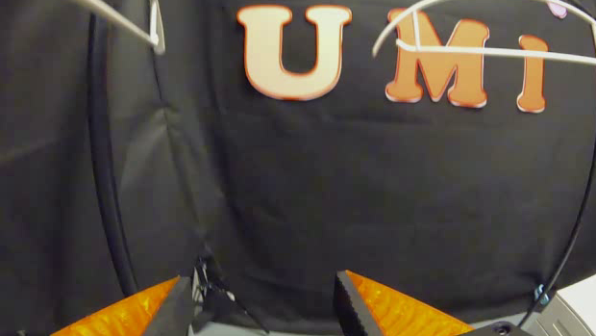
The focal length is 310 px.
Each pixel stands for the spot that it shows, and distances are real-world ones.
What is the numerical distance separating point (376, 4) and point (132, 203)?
971mm

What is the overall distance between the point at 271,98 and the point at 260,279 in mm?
787

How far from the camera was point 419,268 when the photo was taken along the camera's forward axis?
104.4 centimetres

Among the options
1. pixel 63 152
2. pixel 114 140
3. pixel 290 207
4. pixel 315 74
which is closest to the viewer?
pixel 63 152

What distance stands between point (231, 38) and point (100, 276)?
0.878 metres

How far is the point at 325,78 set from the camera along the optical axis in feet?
2.846

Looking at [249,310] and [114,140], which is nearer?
[114,140]

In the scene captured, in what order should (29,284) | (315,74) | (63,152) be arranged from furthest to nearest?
(315,74) → (63,152) → (29,284)

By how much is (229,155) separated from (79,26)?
0.650 m

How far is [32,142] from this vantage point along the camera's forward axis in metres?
0.426

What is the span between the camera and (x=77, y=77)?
1.750 feet

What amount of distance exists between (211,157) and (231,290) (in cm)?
61.7

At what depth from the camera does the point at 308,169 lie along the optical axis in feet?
3.211

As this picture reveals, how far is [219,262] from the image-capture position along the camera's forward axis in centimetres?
109.4

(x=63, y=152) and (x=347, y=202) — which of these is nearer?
(x=63, y=152)

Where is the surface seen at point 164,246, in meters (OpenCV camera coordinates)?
(-0.406, 0.289, 0.869)

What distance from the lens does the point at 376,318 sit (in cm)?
10.5

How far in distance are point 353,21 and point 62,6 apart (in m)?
0.781

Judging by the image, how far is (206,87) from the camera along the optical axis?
0.930 m

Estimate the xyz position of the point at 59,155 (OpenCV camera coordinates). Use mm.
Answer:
(-499, -19, 506)

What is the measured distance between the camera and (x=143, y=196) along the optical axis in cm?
80.0

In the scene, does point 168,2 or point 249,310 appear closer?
point 168,2

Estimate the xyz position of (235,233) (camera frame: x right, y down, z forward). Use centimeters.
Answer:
(-22.5, 28.0, 110.9)
